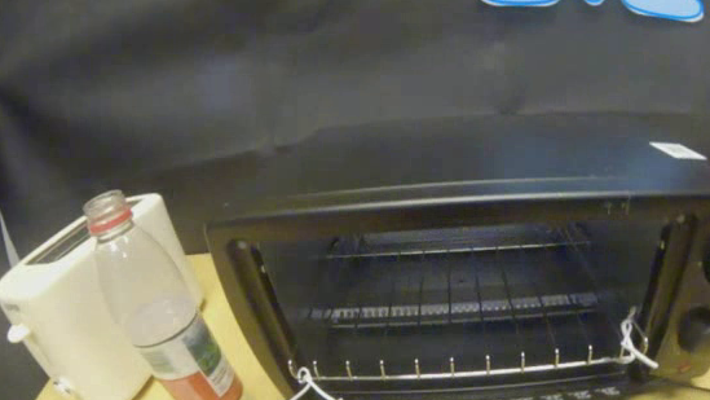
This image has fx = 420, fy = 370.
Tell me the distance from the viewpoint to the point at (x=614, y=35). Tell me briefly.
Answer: About 451 millimeters from the camera.
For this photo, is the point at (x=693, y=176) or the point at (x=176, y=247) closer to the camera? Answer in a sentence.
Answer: The closer one is the point at (x=693, y=176).
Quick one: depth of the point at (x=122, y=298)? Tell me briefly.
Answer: Maybe 242 millimeters.
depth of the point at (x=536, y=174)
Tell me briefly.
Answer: Around 214 millimeters.
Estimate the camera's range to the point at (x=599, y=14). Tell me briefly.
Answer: About 447 millimeters.
